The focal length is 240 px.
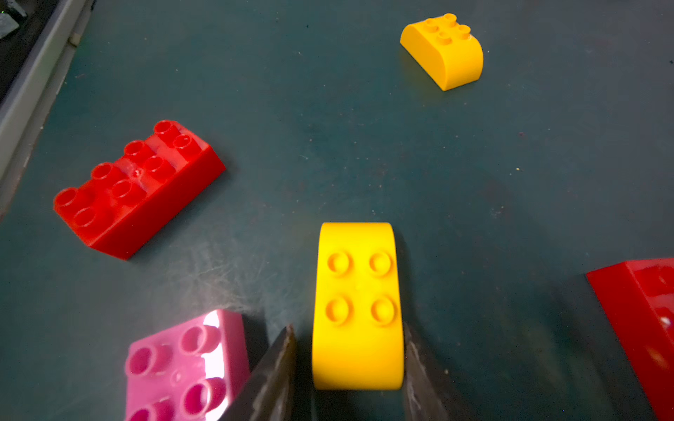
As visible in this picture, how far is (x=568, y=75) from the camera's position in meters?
0.180

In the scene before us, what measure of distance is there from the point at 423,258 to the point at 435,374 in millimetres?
50

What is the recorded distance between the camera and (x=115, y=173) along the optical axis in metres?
0.114

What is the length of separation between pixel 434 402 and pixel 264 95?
0.181 meters

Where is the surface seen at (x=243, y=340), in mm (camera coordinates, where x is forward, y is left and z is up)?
(97, 40, -51)

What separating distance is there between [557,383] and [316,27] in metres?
0.266

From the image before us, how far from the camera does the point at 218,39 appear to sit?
0.201 metres

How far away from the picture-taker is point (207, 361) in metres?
0.079

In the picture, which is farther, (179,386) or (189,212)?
(189,212)

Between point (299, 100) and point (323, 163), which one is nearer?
point (323, 163)

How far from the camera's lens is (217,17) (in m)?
0.219

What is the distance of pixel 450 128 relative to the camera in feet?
0.507

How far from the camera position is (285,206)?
0.419 ft

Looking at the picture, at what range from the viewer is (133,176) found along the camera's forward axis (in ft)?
0.383

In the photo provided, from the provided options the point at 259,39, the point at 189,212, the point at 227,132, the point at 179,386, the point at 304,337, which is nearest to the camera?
the point at 179,386

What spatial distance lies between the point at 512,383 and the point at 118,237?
17.6 centimetres

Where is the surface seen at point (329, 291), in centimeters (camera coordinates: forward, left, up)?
(9.0, 0.5, -3.0)
